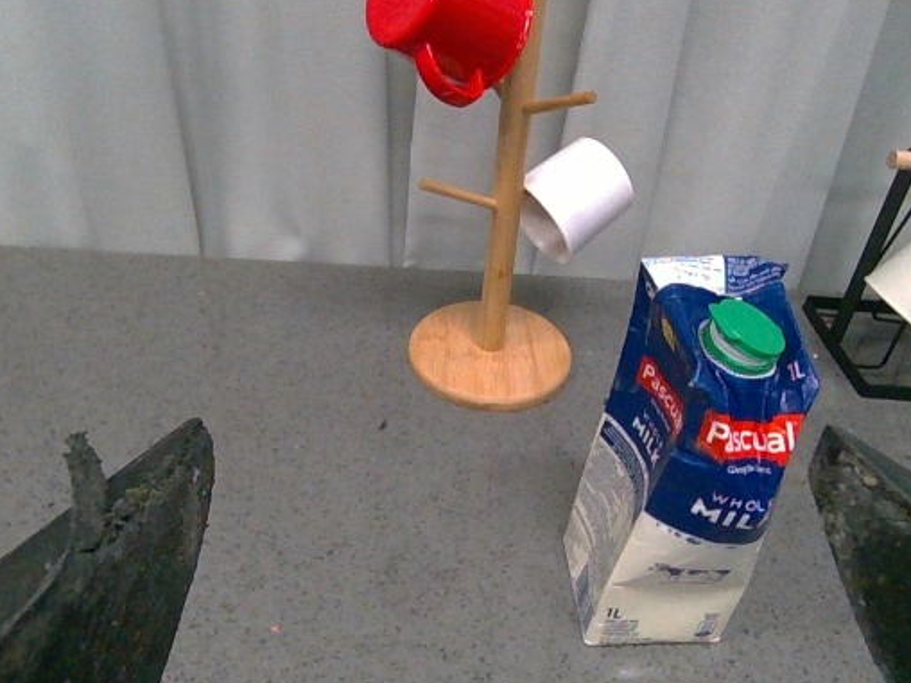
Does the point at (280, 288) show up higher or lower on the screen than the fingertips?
Higher.
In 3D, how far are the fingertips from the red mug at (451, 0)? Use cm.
32.8 centimeters.
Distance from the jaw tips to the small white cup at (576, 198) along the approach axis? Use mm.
393 millimeters.
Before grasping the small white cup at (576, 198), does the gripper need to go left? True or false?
False.
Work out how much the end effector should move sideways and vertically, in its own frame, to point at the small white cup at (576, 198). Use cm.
Right 8.6 centimeters, down 11.0 centimeters.
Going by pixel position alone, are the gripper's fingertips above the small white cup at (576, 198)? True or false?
False.
